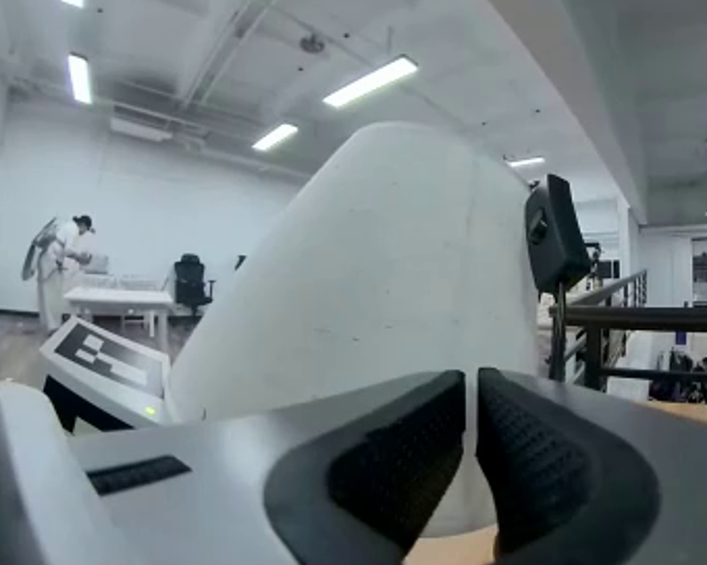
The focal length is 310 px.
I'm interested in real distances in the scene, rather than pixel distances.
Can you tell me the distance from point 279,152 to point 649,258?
327.51 inches

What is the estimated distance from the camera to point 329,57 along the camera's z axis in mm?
3675

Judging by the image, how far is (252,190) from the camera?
21.398 ft

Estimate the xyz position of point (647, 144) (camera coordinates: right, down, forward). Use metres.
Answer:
(5.176, -2.383, 3.630)

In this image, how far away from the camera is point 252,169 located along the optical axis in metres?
6.487

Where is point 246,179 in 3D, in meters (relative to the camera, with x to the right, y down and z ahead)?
(-2.243, -1.975, 6.435)

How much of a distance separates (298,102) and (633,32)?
5.147 meters

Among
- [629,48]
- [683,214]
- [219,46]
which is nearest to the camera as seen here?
[629,48]

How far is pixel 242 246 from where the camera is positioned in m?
6.532

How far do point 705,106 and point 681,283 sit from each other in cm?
393.6

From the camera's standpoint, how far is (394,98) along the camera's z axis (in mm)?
4520

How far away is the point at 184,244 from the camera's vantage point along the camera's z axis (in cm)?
594.8

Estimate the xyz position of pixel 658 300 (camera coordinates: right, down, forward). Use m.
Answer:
(6.288, 0.732, 4.727)

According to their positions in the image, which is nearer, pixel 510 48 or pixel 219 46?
pixel 510 48

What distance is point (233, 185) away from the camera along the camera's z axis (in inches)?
249.51

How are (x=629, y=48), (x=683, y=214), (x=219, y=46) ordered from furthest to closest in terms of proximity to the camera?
1. (x=683, y=214)
2. (x=219, y=46)
3. (x=629, y=48)

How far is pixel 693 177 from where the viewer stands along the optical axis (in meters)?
3.852

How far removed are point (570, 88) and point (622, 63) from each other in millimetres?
2562

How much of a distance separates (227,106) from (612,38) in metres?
6.213

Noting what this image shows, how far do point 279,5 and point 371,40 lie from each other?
1143 millimetres

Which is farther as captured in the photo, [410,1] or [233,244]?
[233,244]

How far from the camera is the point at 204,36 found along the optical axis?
311.7cm

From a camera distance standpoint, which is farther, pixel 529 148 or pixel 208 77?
pixel 529 148
